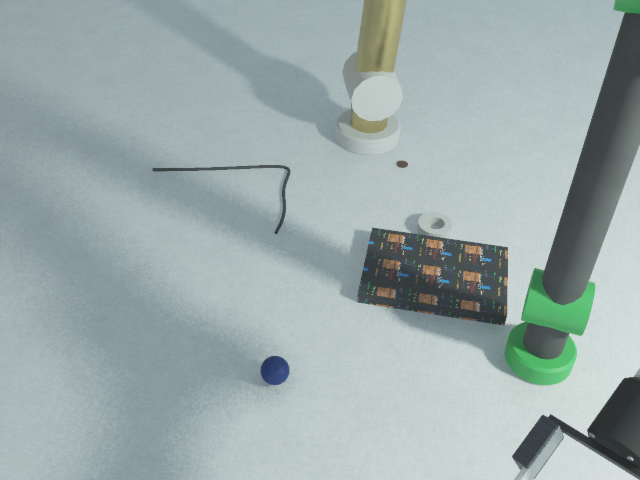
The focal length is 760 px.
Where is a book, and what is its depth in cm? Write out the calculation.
Pixel: (435, 276)
Endpoints: (364, 264), (507, 286)
Span in pixels = √((507 - 364)² + (286 - 264)²) = 145 px
Real span ≈ 22.2 cm
Distance = focal length · real span / span in pixels = 760 · 22.2 / 145 = 116.4 cm
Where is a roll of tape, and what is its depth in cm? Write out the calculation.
Pixel: (435, 221)
Endpoints: (418, 221), (451, 226)
Span in pixels = √((451 - 418)² + (226 - 221)²) = 33 px
Real span ≈ 5.6 cm
Distance = focal length · real span / span in pixels = 760 · 5.6 / 33 = 129.0 cm
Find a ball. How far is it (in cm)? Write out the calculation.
Pixel: (275, 370)
Endpoints: (260, 370), (289, 370)
Span in pixels = 289 - 260 = 29 px
Real span ≈ 3.9 cm
Distance = focal length · real span / span in pixels = 760 · 3.9 / 29 = 102.2 cm
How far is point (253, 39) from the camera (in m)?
1.782
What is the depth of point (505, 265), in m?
1.196
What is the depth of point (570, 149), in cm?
147.8
